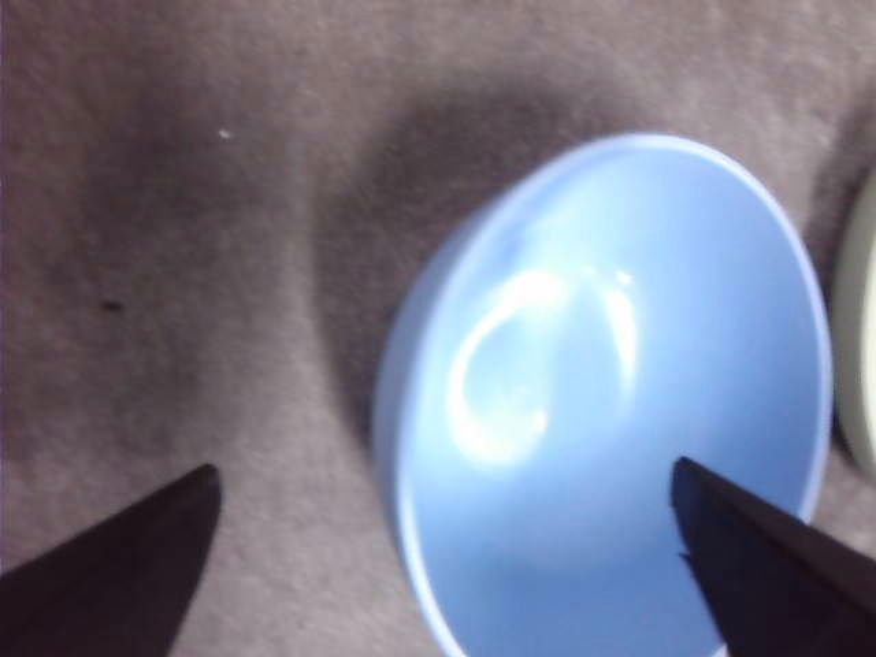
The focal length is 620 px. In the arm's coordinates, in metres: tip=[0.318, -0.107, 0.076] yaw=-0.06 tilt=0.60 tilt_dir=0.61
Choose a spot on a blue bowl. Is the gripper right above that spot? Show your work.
Blue bowl: at (619, 322)
Where the gripper would land: (360, 437)
Gap right in the picture ≈ 0.085 m
Gap up in the picture ≈ 0.032 m
Picture right, in the arm's axes = (cos(yaw), sin(yaw)) = (cos(-0.06), sin(-0.06)) = (0.998, -0.060)
Picture up, in the arm's axes = (-sin(yaw), cos(yaw)) = (0.060, 0.998)
Move = gap right * picture right + gap up * picture up = 0.085 * (0.998, -0.060) + 0.032 * (0.060, 0.998) = (0.087, 0.027) m
Goal = tip + move = (0.318, -0.107) + (0.087, 0.027) = (0.405, -0.080) m
Length of the move = sqrt(0.087^2 + 0.027^2) = 0.091 m
Lined up (within 0.02 m)? 0.091 >= 0.02, so no
